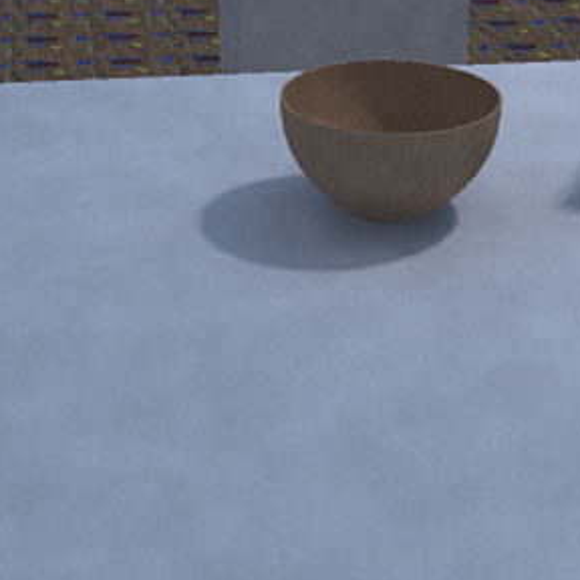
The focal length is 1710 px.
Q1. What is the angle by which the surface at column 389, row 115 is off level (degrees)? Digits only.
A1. 65

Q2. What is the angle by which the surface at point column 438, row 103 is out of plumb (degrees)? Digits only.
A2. 15

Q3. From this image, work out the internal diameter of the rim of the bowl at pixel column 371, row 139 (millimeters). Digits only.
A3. 142

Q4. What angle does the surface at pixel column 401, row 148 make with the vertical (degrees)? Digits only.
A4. 4

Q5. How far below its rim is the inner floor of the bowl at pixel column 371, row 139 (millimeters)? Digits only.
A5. 74

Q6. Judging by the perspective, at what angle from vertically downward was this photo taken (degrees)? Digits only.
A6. 64

